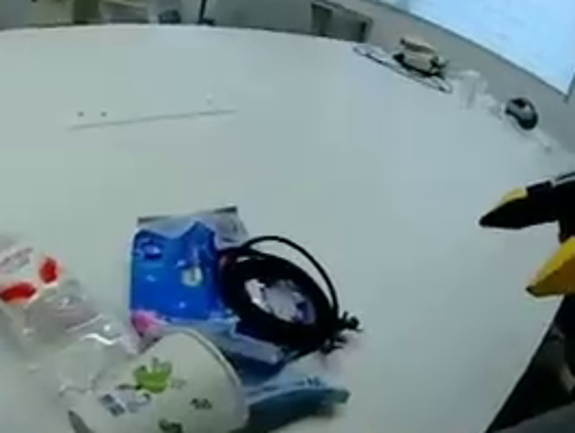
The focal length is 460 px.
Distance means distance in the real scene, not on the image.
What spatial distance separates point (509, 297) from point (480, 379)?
172 mm

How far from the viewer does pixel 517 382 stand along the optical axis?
398 mm

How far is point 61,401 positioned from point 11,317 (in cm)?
6.3

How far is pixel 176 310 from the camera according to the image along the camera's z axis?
311 millimetres

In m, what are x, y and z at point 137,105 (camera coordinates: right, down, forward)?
(-0.219, -0.171, 0.649)

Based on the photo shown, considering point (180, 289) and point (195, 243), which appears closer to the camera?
point (180, 289)

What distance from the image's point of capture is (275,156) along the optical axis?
620 millimetres

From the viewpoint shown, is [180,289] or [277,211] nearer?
[180,289]

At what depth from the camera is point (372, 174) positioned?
67.5 centimetres

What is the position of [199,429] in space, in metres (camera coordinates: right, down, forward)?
(-0.041, 0.111, 0.217)

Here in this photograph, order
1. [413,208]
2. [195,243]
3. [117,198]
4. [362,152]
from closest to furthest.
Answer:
[195,243] → [117,198] → [413,208] → [362,152]

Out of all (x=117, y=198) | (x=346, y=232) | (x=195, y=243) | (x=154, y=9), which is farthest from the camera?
(x=154, y=9)

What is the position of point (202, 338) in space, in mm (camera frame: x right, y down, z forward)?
(-45, 67, 241)

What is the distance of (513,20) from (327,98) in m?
2.01

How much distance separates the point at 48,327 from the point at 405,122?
897 millimetres

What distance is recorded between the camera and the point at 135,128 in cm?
57.6

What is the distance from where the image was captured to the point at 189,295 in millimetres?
329

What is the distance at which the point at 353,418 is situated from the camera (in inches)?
12.09

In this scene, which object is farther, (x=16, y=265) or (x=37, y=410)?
(x=16, y=265)

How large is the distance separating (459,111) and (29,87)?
3.862 feet

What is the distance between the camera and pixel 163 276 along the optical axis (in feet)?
1.11

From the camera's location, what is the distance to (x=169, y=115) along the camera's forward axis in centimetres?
64.5

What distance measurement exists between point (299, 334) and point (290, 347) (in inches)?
0.48
